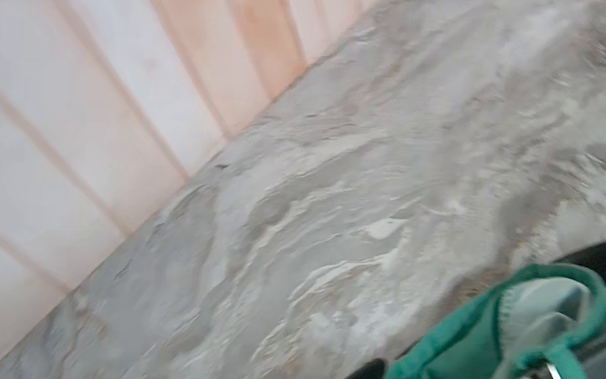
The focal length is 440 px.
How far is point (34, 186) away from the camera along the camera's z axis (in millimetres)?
396

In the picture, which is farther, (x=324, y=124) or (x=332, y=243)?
(x=324, y=124)

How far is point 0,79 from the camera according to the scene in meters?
0.362

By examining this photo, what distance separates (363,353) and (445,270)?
3.58 inches

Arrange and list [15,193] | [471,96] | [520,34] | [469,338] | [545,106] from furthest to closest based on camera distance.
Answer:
[520,34]
[471,96]
[545,106]
[15,193]
[469,338]

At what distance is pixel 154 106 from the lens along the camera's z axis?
1.454 ft

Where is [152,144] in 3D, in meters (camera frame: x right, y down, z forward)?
(-0.134, -0.036, 0.452)

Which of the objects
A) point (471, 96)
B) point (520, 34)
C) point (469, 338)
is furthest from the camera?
point (520, 34)

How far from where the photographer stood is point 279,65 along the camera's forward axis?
0.529m

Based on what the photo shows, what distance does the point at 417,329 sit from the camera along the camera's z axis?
316 millimetres

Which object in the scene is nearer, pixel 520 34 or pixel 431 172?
pixel 431 172

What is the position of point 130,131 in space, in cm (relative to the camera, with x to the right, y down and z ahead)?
(-14.6, -4.5, 43.4)

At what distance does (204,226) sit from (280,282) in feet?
0.343

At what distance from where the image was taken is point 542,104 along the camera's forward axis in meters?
0.417

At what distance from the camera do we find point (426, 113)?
1.491 feet

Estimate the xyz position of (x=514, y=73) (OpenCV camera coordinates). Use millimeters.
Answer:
(233, -119, 455)

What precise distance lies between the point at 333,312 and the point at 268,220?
0.115 meters

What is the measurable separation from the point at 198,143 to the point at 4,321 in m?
0.214

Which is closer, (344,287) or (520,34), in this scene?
(344,287)

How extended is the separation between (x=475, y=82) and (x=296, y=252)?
0.261 meters

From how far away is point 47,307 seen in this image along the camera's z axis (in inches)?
16.91

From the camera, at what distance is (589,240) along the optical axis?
1.036 feet

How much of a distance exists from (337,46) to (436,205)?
273 mm
